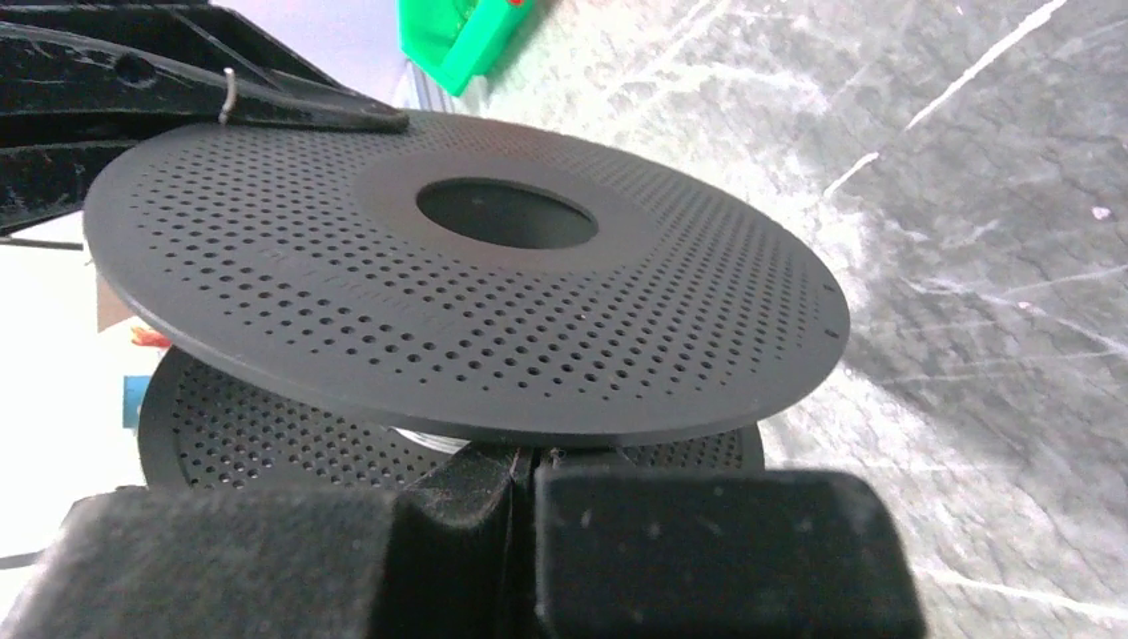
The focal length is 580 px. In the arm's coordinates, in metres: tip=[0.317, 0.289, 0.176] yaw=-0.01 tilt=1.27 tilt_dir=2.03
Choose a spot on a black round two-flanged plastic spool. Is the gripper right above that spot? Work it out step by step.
Black round two-flanged plastic spool: pixel (471, 280)
Where the gripper would land: (881, 393)
Error right in the image ~ 0.015 m, after correcting for the viewing angle (in raw pixels, the point is left of the landing spot)
Error up in the image ~ 0.023 m
Image right, in the arm's axes = (cos(yaw), sin(yaw)) = (cos(-0.01), sin(-0.01)) = (1.000, -0.010)
Image up, in the arm's axes = (-sin(yaw), cos(yaw)) = (0.010, 1.000)
Move = error right * image right + error up * image up = 0.015 * (1.000, -0.010) + 0.023 * (0.010, 1.000) = (0.015, 0.023) m
Target = tip + move = (0.317, 0.289) + (0.015, 0.023) = (0.332, 0.312) m
Distance to move = sqrt(0.015**2 + 0.023**2) = 0.027 m
Lined up (within 0.02 m)? 0.027 >= 0.02, so no
